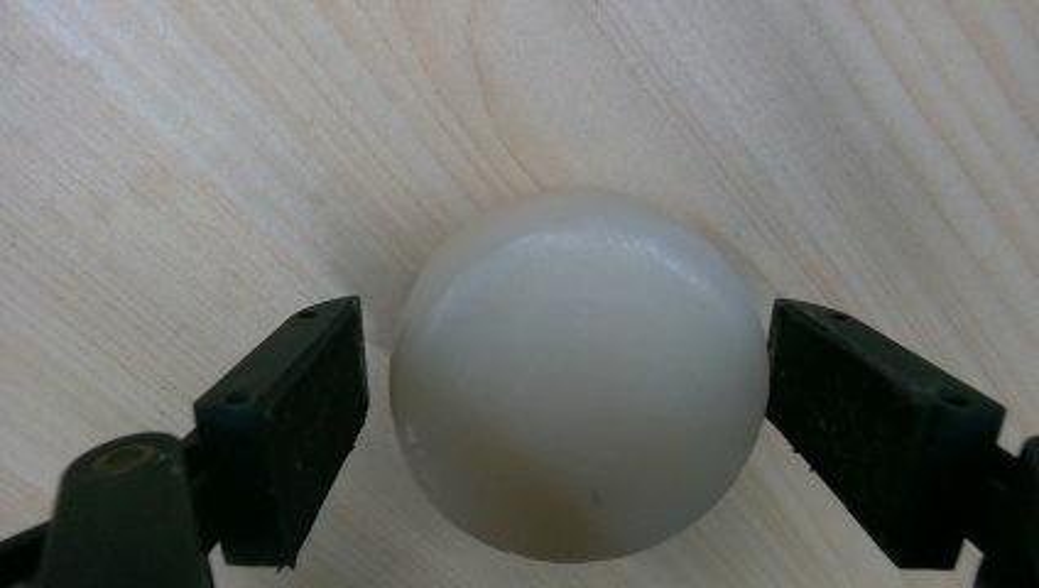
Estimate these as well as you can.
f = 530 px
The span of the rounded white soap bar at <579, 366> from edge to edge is 6 centimeters.
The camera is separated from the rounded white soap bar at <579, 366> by 8 centimeters.
